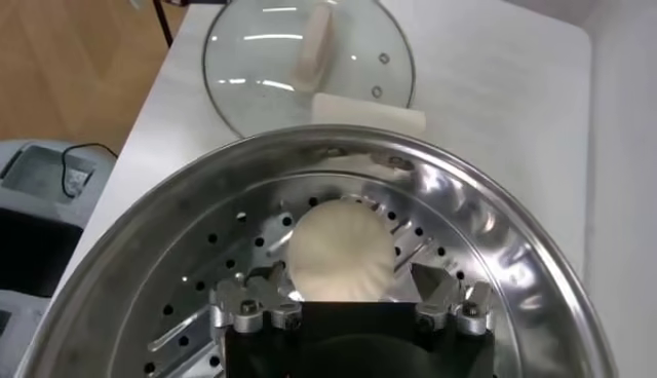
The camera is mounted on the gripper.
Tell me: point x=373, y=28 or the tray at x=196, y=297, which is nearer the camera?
the tray at x=196, y=297
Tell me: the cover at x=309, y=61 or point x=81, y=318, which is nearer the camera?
point x=81, y=318
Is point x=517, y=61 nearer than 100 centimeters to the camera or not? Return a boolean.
true
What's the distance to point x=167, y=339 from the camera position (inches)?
roughly 8.7 inches
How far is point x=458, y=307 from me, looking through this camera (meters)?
roughly 0.156 meters
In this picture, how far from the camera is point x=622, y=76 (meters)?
roughly 0.460 meters
